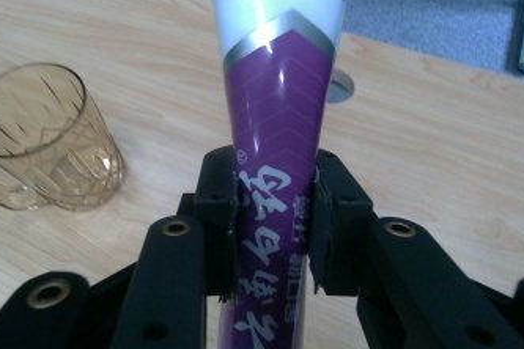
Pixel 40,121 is 5.3 cm above the table.
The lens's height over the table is 27.2 cm.
